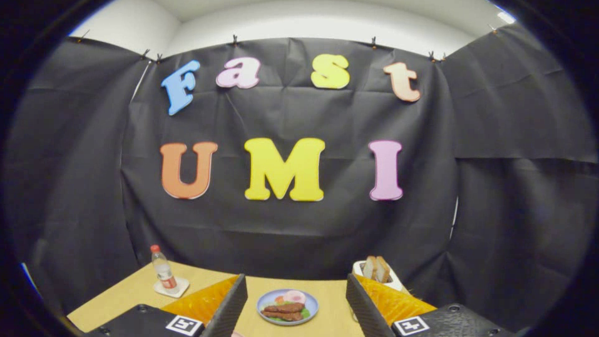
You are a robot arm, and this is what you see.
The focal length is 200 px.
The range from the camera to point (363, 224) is 83.6 centimeters.
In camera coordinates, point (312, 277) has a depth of 82.2 centimeters.
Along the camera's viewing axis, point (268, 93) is 87.9 centimeters out.
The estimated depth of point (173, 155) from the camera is 85.5 centimeters.
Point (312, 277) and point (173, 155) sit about 96.2 centimeters from each other.
